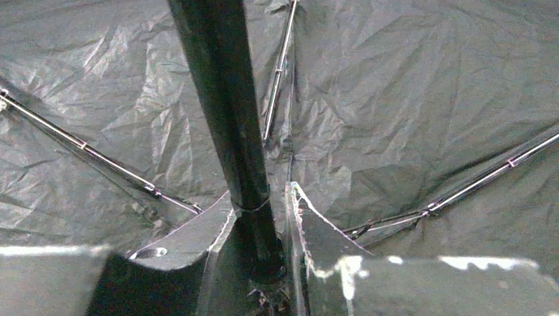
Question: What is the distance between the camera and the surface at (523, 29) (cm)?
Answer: About 36 cm.

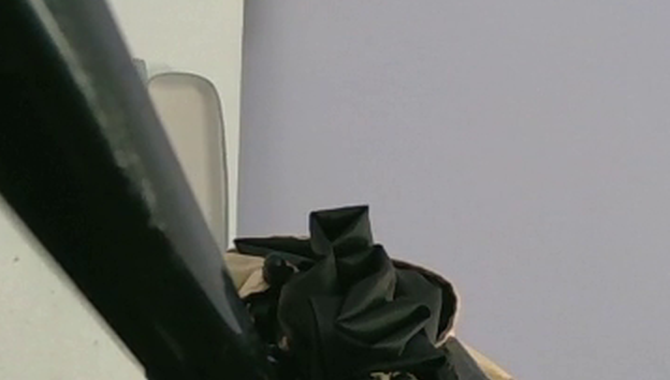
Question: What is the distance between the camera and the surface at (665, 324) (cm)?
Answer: About 74 cm.

